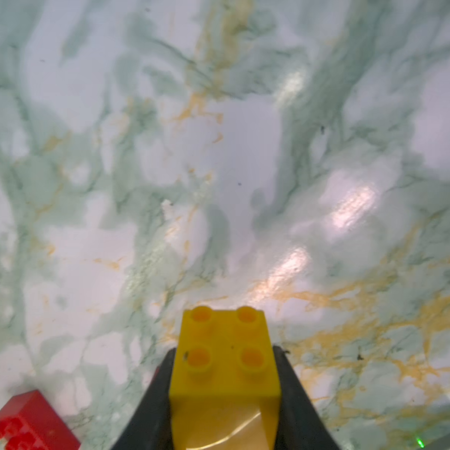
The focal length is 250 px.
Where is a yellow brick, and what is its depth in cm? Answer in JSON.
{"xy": [225, 380], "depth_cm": 7.1}
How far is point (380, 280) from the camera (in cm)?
13.5
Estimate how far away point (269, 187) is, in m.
0.128
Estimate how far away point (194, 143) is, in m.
0.126
